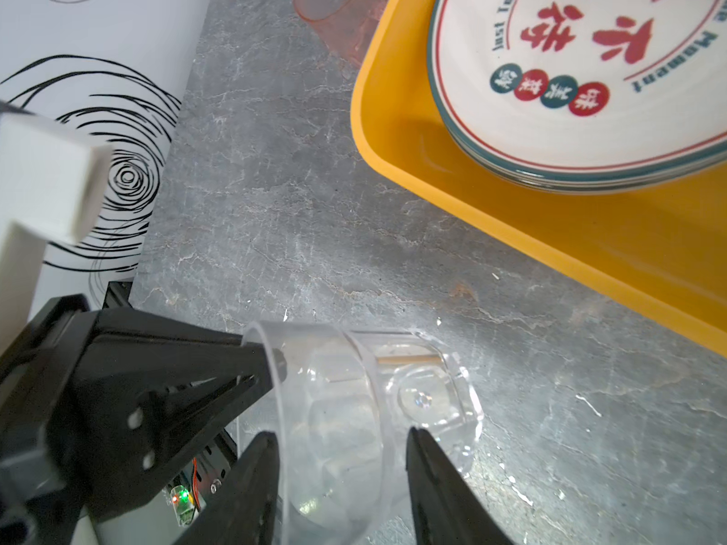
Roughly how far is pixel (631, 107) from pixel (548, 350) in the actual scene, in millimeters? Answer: Roughly 139 millimeters.
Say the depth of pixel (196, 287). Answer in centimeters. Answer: Roughly 40 centimeters.
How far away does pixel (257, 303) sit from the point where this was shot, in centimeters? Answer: Roughly 35 centimeters.
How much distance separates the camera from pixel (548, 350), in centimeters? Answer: Roughly 21 centimeters.
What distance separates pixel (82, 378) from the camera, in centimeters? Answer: Roughly 9 centimeters.
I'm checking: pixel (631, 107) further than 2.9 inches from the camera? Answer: Yes.
